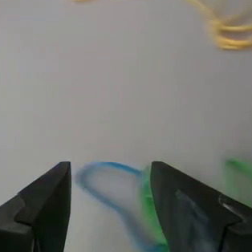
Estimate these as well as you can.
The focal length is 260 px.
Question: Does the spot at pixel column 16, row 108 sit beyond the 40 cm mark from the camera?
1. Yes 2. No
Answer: 2

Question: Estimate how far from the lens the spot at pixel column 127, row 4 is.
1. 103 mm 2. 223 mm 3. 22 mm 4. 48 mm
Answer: 2

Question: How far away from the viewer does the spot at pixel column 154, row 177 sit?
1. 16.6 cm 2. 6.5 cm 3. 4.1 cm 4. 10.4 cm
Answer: 4

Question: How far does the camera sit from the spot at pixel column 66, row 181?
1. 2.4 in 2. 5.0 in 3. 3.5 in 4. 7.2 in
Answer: 3

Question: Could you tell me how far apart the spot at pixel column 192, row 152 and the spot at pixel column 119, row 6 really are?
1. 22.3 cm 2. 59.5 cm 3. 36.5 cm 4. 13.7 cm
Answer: 4

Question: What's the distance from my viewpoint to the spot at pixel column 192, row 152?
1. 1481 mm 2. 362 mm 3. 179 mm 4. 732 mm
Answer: 3

